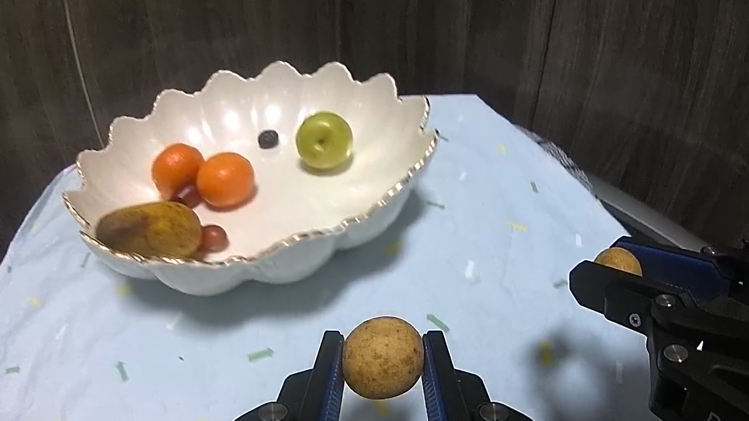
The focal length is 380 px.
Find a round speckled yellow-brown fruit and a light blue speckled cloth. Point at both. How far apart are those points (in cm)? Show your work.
Round speckled yellow-brown fruit: at (385, 351), depth: about 10.3 cm
Light blue speckled cloth: at (84, 359), depth: about 17.7 cm
Gap across the image: about 19.4 cm
Depth gap = 17.7 - 10.3 = 7.4 cm
Total distance = sqrt(gap across the image^2 + depth gap^2) = sqrt(19.4^2 + 7.4^2) = 20.8 cm
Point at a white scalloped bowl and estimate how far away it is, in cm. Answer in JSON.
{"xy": [299, 218], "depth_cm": 27.2}
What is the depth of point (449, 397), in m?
0.080
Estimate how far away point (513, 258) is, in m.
0.251
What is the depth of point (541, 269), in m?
0.243
